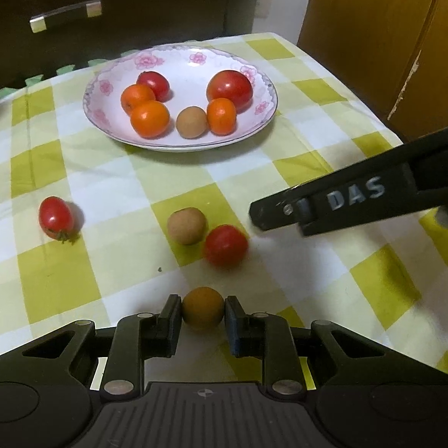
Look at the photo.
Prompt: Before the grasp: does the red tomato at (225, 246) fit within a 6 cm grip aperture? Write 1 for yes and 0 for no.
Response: 1

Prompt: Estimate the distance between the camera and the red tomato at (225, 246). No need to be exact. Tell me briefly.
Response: Depth: 18 cm.

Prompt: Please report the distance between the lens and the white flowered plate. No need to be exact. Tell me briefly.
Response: 29 cm, roughly.

